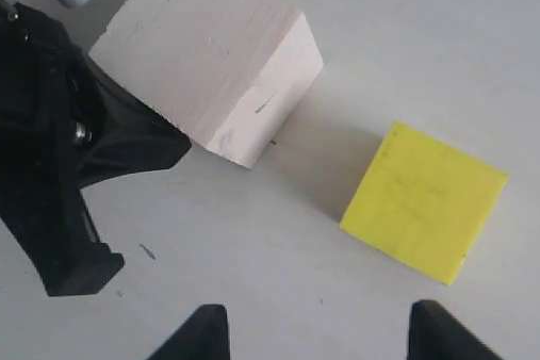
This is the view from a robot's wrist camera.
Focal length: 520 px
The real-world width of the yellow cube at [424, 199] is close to 0.059 meters.
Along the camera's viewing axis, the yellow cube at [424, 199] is 0.252 meters out.
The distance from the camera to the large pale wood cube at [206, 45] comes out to 0.254 meters.
